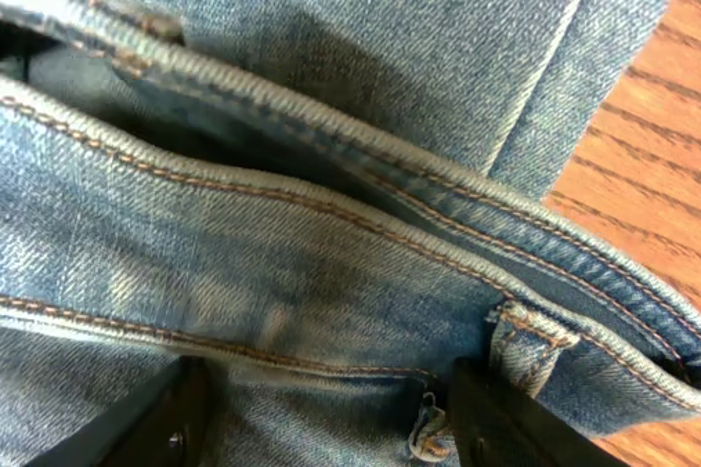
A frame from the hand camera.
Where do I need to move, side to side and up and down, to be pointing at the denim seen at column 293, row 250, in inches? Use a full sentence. The lateral and vertical move bringing the gripper in line with the denim seen at column 293, row 250 is 0.2 in left and 1.2 in up.
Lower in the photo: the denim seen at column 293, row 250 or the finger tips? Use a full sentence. In the photo, the finger tips appear lower than the denim seen at column 293, row 250.
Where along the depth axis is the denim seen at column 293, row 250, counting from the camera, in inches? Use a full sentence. The denim seen at column 293, row 250 appears at a camera distance of 3.2 in.
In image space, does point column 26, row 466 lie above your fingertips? No.
